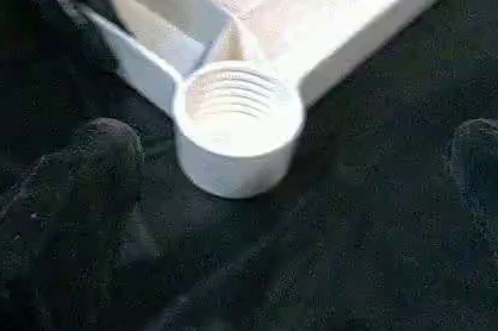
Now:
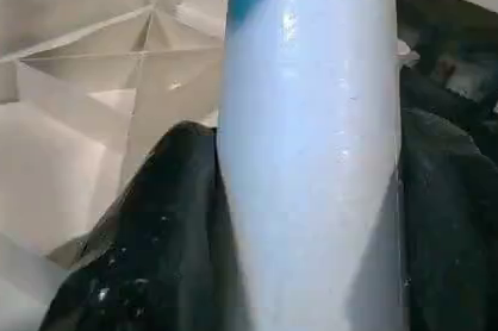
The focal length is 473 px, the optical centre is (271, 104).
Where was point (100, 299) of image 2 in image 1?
on the gripper
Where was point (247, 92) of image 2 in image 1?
out of view
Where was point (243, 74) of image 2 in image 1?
out of view
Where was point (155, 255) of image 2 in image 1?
on the gripper
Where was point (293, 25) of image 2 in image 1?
out of view
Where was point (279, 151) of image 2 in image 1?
out of view
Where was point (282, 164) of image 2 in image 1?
out of view
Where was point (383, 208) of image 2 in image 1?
out of view
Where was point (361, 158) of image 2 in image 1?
out of view
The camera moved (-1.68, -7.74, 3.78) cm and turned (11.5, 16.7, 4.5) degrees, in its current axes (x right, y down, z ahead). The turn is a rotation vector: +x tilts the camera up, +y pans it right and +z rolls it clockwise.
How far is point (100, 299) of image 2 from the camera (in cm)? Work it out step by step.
In image 1: it moves with the camera, so can't triangulate
Depth by eye ~ 5.9 cm
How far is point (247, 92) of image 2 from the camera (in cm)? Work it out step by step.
In image 1: out of view, so can't triangulate
Depth by eye ~ 9.5 cm
